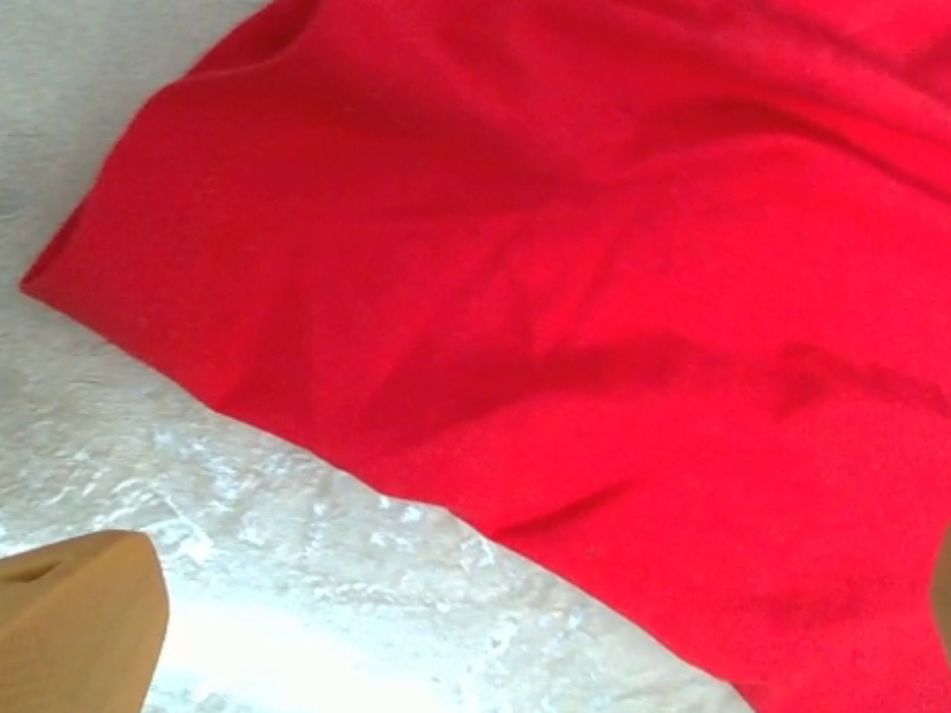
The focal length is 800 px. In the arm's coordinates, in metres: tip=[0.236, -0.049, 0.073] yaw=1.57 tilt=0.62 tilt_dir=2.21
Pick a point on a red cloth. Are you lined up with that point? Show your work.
Red cloth: pixel (693, 202)
Going straight down, the gripper lands at: (385, 433)
Offset right in the image ≈ 0.069 m
Offset up in the image ≈ 0.041 m
Image right, in the arm's axes = (cos(yaw), sin(yaw)) = (cos(1.57), sin(1.57)) = (0.001, 1.000)
Image up, in the arm's axes = (-sin(yaw), cos(yaw)) = (-1.000, 0.001)
Move = offset right × image right + offset up × image up = 0.069 × (0.001, 1.000) + 0.041 × (-1.000, 0.001) = (-0.041, 0.069) m
Goal = tip + move = (0.236, -0.049) + (-0.041, 0.069) = (0.195, 0.020) m
Distance to move = √((-0.041)² + 0.069²) = 0.080 m
Lined up (within 0.02 m)? 0.080 ≥ 0.02, so no
